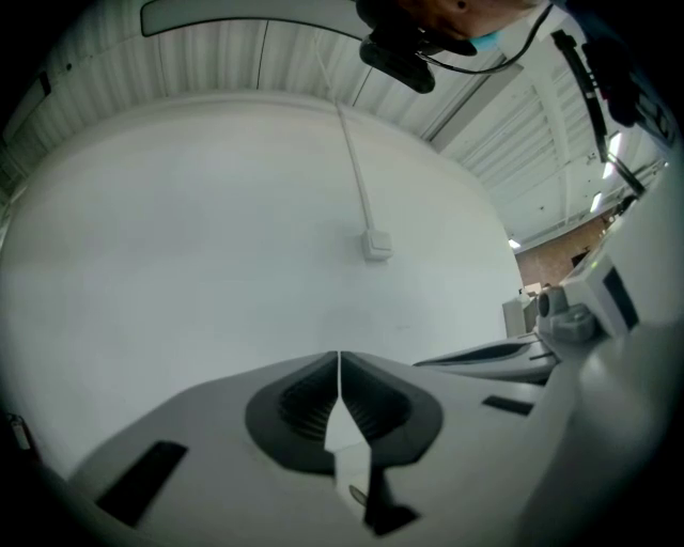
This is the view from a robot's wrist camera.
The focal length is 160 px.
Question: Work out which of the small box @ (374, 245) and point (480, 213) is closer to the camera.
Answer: Between the small box @ (374, 245) and point (480, 213), the lens is nearest to the small box @ (374, 245).

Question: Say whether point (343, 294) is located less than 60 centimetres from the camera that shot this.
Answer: yes

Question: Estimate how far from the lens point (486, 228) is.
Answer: The range from the camera to point (486, 228) is 106.0 centimetres.

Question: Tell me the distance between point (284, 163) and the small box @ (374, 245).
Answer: Point (284, 163) and the small box @ (374, 245) are 44.1 centimetres apart.

